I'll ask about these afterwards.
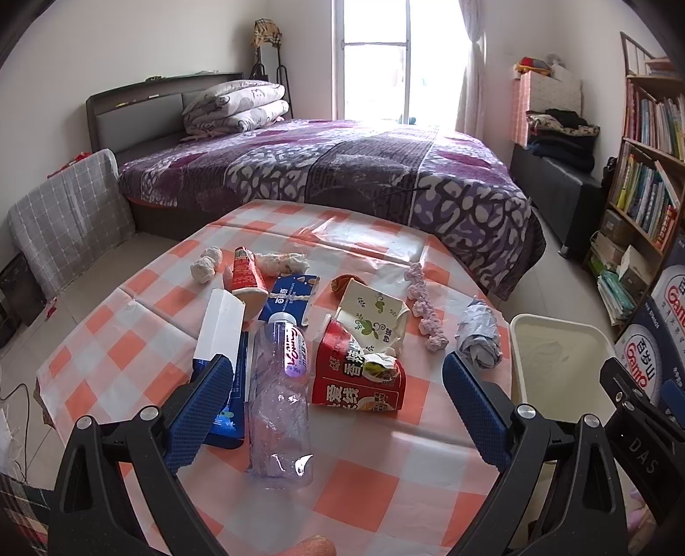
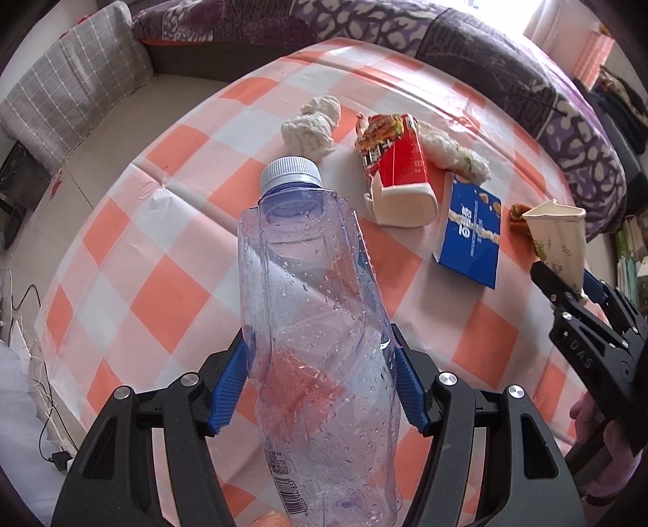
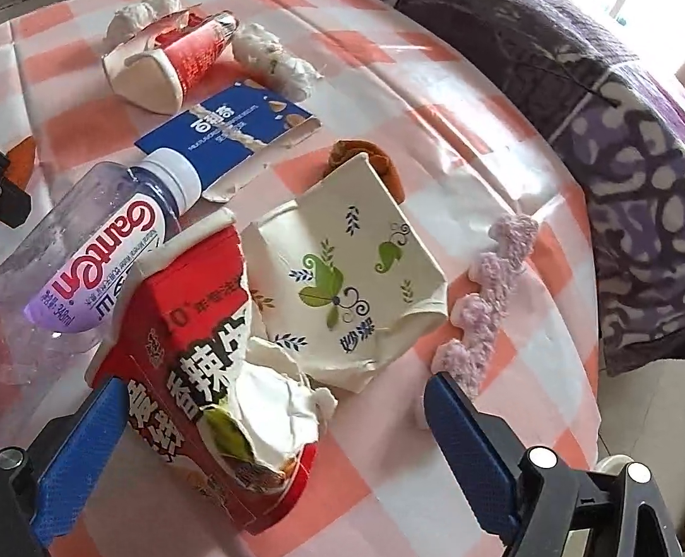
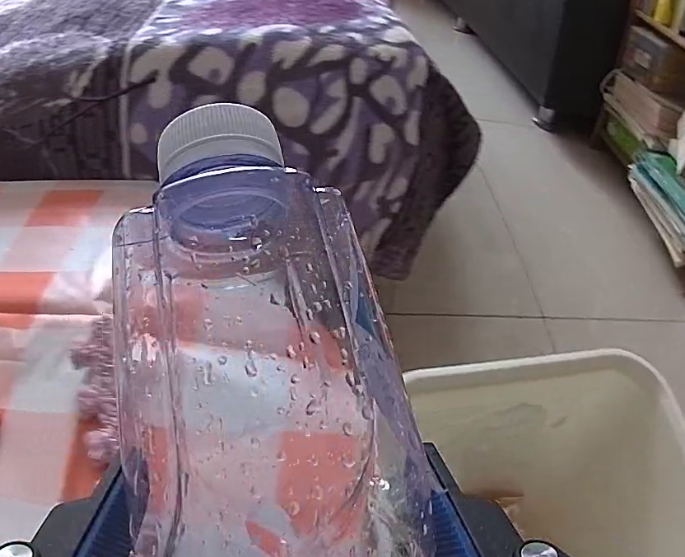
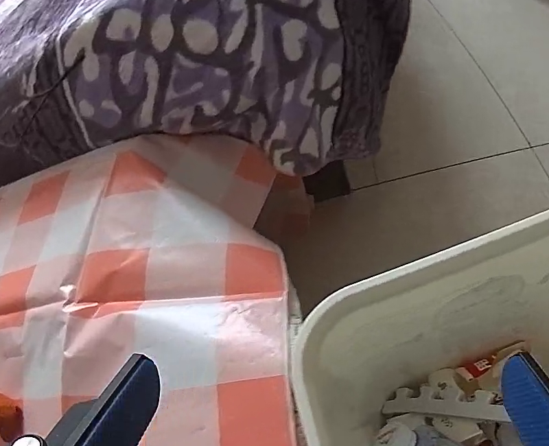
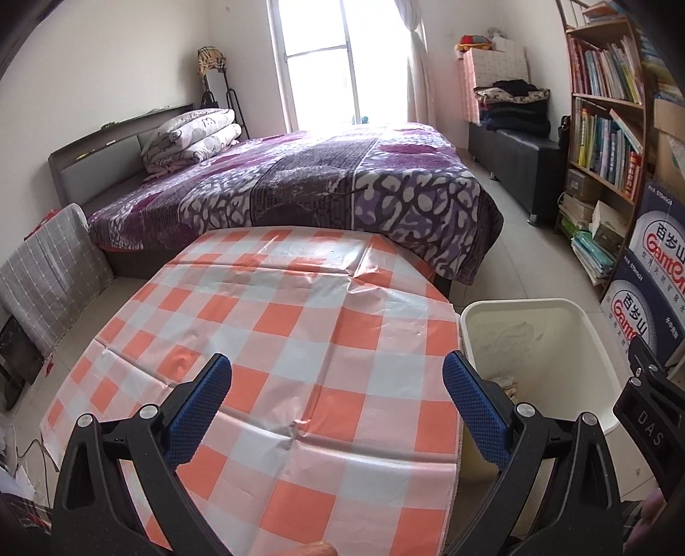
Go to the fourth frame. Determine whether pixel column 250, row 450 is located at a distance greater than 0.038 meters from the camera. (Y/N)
Y
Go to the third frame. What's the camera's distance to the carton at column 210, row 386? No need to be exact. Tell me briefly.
Somewhere near 0.10 meters.
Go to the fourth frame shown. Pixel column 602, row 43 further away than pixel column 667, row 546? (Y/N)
Y
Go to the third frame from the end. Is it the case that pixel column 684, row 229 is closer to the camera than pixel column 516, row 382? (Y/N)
N
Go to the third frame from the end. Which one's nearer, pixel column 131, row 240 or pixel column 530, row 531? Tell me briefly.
pixel column 131, row 240
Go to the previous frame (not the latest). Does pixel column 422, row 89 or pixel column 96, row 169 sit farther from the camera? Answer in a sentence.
My answer is pixel column 422, row 89.
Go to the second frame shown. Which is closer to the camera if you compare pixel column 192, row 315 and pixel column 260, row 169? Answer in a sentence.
It's pixel column 192, row 315.
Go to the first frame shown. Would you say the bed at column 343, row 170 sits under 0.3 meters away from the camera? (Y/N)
N
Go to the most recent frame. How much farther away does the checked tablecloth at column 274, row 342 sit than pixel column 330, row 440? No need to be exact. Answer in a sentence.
I'd say 0.10 meters.
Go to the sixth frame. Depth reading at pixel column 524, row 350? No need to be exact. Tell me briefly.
About 0.35 meters from the camera.
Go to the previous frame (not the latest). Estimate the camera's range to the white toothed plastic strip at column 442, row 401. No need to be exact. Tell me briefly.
0.32 meters or so.
